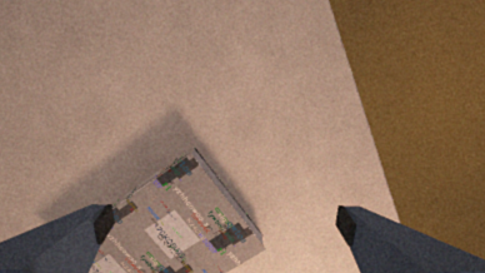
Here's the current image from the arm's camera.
alignment move for the book, in millimetres?
left 62; down 147
Which way should the end effector shift to line up with the surface at [240, 134], left or right?
right
find the forward offset of the book from the fingertips along the tool axis
In millimetres, please. Digits only.
197
